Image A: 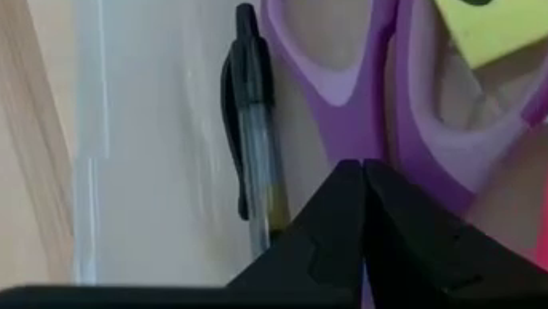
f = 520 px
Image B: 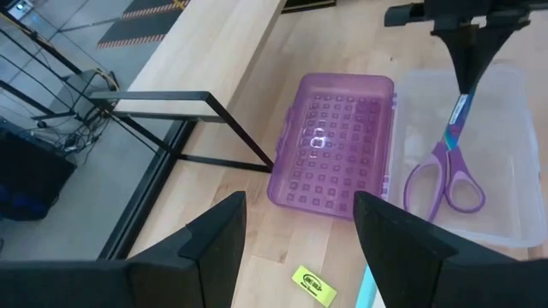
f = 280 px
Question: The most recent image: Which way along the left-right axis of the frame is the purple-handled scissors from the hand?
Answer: Right.

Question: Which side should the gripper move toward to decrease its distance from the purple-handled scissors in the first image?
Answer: Right.

